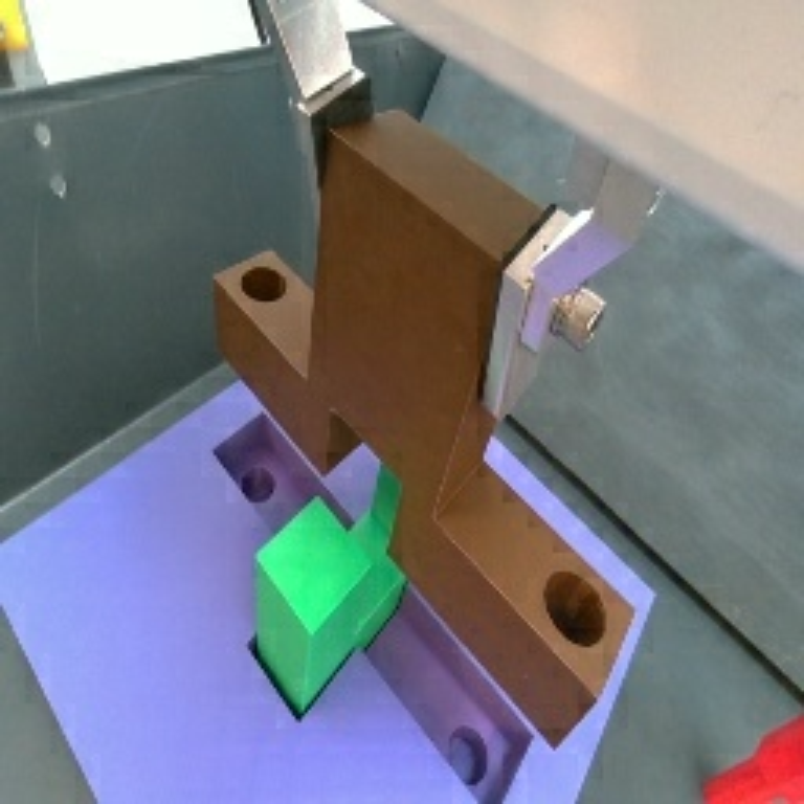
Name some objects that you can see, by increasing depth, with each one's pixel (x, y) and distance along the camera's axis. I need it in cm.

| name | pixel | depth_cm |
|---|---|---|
| green plastic block | [328, 588] | 17.0 |
| purple board | [130, 601] | 20.7 |

